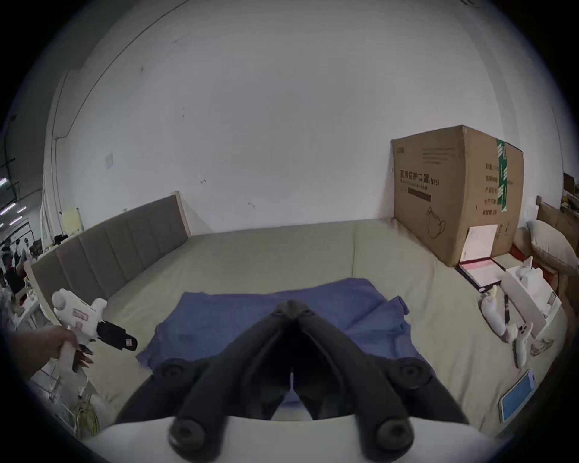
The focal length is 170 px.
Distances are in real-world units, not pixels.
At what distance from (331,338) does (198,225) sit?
53.83 inches

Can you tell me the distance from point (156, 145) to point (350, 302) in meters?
1.650

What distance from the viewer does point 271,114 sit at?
2.856ft

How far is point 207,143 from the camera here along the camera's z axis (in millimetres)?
980

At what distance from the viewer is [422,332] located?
0.887ft

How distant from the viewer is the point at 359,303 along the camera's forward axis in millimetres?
404

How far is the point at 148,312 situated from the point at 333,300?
2.085ft

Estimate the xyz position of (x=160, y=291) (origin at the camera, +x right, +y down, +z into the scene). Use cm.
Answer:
(-53.2, 24.9, 55.1)

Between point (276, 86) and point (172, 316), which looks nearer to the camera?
point (172, 316)

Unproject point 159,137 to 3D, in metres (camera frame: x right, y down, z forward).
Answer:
(-1.044, -0.765, 0.981)

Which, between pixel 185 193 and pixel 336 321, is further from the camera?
pixel 185 193

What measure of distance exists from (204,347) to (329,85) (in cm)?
130.4

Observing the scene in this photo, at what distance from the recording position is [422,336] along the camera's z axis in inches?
10.22

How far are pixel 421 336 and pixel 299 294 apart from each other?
353mm

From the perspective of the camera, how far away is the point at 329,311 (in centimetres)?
40.0

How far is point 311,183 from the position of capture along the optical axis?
1002mm

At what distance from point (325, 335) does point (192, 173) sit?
131.7 cm

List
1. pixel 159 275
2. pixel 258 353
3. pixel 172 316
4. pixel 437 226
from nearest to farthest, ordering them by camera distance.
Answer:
1. pixel 258 353
2. pixel 172 316
3. pixel 437 226
4. pixel 159 275

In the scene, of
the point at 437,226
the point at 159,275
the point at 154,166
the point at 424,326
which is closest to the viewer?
the point at 424,326

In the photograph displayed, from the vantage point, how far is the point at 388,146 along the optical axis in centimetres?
84.3

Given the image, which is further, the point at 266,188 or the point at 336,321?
the point at 266,188

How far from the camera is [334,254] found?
68.0 cm

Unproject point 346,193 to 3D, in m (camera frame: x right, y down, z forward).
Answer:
(0.346, -0.235, 0.995)
